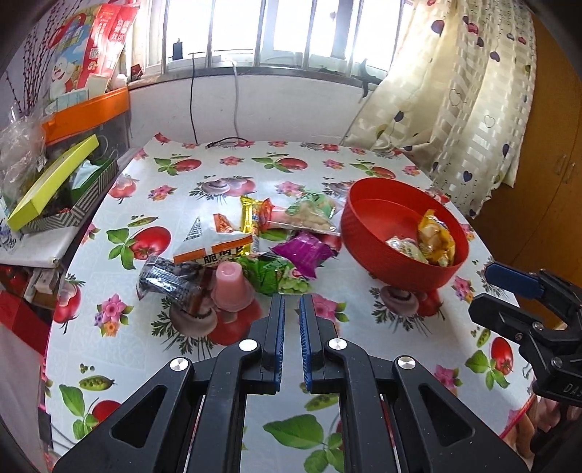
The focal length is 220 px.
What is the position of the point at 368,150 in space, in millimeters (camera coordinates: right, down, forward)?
(254, -302, 646)

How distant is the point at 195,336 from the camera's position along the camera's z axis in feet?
0.652

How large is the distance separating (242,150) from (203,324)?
1.496ft

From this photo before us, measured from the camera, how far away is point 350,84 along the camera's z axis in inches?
21.39

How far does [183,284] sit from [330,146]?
0.569m

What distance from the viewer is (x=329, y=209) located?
0.308m

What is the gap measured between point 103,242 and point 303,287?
1.018 feet

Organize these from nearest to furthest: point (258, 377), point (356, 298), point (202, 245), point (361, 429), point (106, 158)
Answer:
point (361, 429) < point (258, 377) < point (202, 245) < point (356, 298) < point (106, 158)

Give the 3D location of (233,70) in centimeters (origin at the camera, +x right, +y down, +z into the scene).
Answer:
(-15.8, -49.3, 47.7)

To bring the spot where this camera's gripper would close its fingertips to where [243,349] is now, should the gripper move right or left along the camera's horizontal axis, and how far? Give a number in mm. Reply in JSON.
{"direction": "left", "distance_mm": 17}

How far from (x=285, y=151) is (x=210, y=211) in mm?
310

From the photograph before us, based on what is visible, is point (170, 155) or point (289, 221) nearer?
point (289, 221)

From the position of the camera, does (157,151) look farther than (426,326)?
Yes

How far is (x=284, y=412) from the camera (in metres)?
0.158

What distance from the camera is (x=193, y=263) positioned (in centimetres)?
24.5

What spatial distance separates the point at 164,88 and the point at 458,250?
0.816 m

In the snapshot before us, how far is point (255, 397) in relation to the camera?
16.5 centimetres

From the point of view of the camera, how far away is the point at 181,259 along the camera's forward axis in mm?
208

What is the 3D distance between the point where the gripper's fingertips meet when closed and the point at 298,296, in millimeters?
119

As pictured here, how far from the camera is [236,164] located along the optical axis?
467 mm

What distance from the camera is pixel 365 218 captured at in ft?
1.199

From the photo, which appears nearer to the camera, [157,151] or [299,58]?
[157,151]

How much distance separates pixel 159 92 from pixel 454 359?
0.883 meters

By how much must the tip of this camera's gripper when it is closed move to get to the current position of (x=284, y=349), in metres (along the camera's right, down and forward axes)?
(-0.004, 0.068, 0.072)

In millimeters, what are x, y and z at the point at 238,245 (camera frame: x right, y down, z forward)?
(-54, 1, 236)

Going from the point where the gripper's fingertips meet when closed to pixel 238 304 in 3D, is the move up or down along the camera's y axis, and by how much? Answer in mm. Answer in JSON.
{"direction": "down", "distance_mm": 28}

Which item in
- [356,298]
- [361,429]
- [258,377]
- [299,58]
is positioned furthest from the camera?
[299,58]
